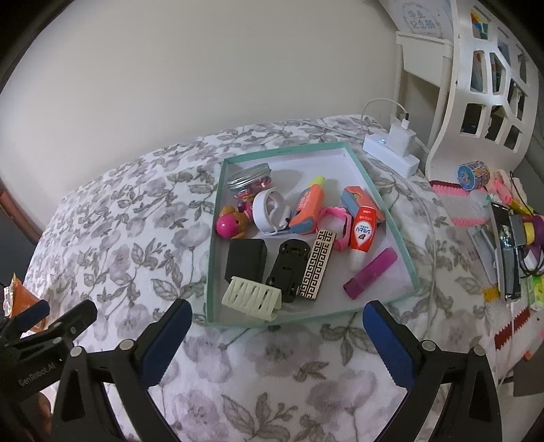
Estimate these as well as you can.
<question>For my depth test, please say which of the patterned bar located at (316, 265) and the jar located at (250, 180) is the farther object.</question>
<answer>The jar is more distant.</answer>
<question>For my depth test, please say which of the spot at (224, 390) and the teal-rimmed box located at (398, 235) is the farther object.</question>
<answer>The teal-rimmed box located at (398, 235) is more distant.</answer>
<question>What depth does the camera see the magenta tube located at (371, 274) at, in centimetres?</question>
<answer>Around 21.9 cm.</answer>
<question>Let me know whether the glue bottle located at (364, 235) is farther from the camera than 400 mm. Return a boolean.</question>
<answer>false</answer>
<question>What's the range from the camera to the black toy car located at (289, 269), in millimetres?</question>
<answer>224 mm from the camera.</answer>
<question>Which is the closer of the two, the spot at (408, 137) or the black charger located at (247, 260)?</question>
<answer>The black charger located at (247, 260) is the nearer one.</answer>
